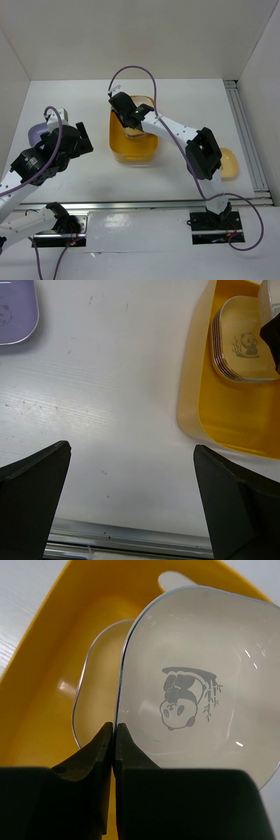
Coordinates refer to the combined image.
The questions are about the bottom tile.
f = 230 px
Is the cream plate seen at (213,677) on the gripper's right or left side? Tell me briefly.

Pretty sure it's right.

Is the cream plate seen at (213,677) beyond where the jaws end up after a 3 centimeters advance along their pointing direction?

Yes

